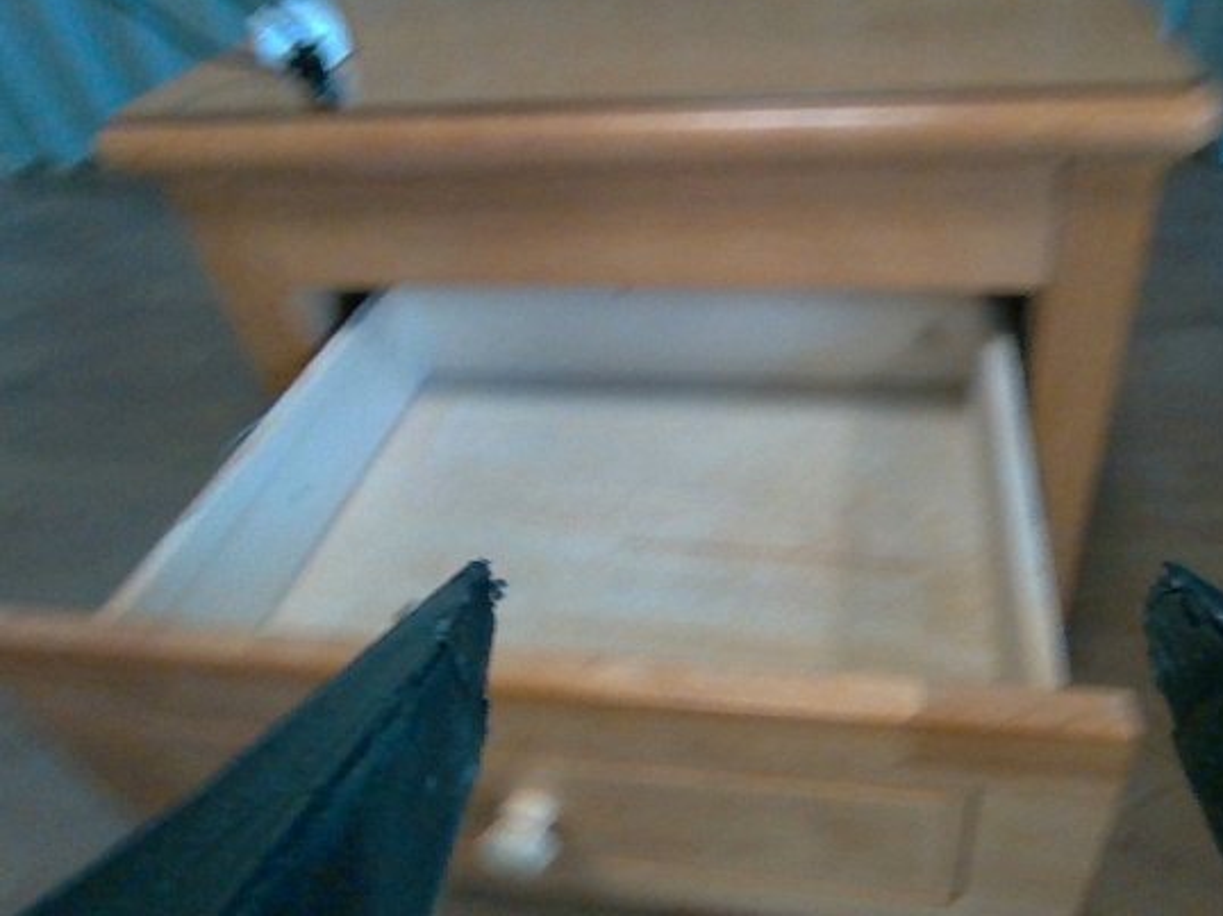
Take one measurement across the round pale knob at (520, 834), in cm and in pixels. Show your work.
Real span ~ 2.6 cm
Edge pixels: (480, 834), (560, 834)
Span in the image = 560 - 480 = 80 px
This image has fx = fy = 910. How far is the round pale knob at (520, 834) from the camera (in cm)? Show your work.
Distance = focal length * real span / span in the image = 910 * 2.6 / 80 = 29.6 cm
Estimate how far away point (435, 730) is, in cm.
8.5
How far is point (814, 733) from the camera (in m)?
0.253
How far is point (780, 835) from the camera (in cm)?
29.3
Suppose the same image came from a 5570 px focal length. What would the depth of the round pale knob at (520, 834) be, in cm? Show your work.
Distance = focal length * real span / span in the image = 5570 * 2.6 / 80 = 181.0 cm
